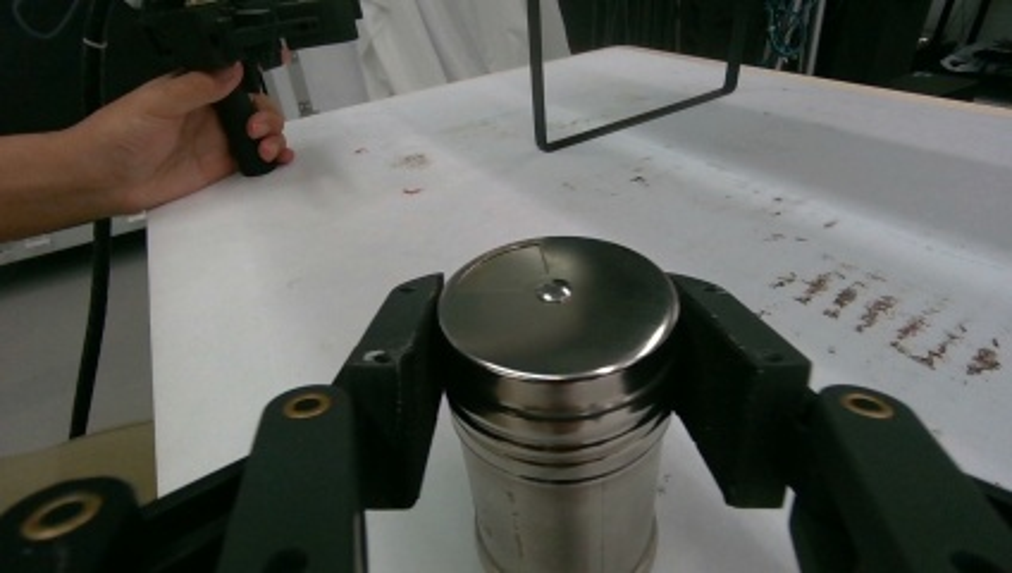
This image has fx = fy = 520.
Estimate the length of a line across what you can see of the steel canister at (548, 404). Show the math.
Actual size ≈ 3.5 cm
Edge pixels: (449, 404), (669, 404)
Size in the image = 669 - 449 = 220 px
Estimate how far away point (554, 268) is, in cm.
9.3
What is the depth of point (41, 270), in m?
1.721
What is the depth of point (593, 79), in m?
0.505
